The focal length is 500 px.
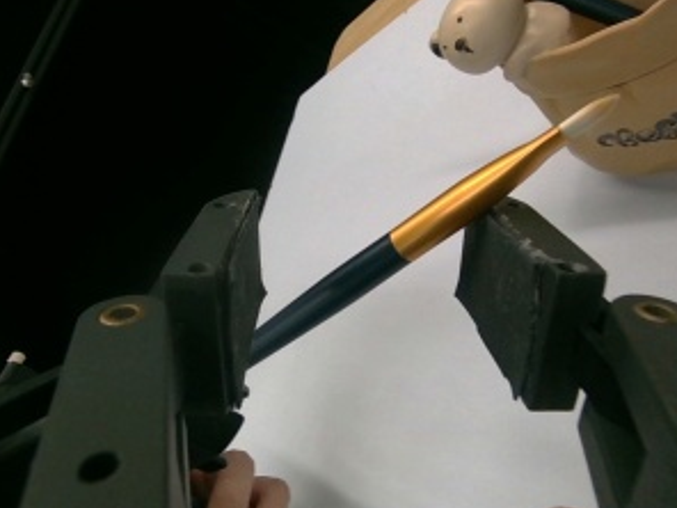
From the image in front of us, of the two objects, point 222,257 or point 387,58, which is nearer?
point 222,257

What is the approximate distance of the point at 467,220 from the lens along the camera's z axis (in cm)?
8.8

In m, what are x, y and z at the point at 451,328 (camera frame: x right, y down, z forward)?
(0.056, 0.037, 0.247)

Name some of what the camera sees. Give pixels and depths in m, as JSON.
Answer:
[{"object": "paintbrush", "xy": [447, 209], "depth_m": 0.090}]

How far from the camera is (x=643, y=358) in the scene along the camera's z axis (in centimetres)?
6.3

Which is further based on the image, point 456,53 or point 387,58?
point 387,58

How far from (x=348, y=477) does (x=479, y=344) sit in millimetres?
109

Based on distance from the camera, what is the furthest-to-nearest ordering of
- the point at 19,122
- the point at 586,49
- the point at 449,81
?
the point at 19,122, the point at 449,81, the point at 586,49

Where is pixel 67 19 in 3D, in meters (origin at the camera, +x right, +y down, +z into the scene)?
(-0.566, -0.490, 1.021)

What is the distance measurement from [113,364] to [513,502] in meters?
0.174

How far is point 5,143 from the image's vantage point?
0.963 m

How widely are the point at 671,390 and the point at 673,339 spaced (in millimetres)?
12

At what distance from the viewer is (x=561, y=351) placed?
0.258 feet

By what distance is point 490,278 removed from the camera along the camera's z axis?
0.093m

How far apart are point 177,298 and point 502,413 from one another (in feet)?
0.553

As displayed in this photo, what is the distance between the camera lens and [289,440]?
338 mm

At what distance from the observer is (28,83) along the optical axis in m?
0.988

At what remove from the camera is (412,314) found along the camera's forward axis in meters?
0.276
